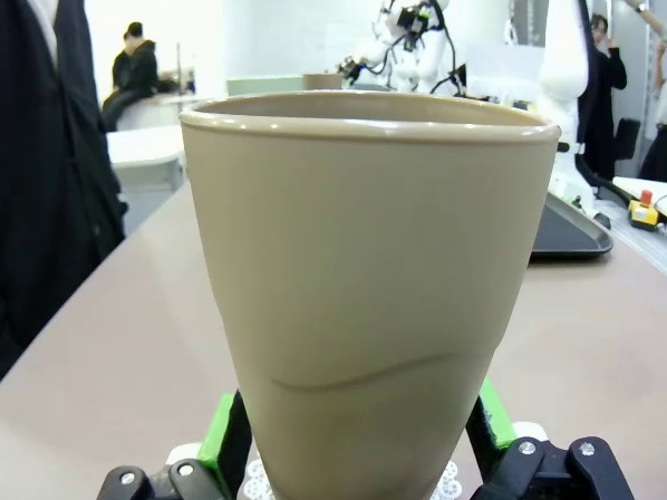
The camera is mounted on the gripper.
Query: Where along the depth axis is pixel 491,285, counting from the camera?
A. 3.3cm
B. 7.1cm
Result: B.
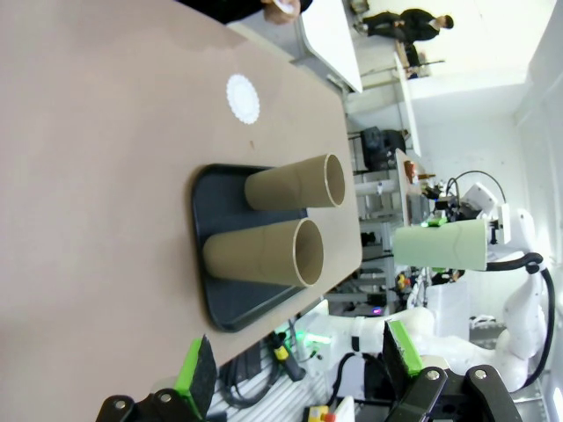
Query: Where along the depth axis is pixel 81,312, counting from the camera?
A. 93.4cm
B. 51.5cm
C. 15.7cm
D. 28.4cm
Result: D.
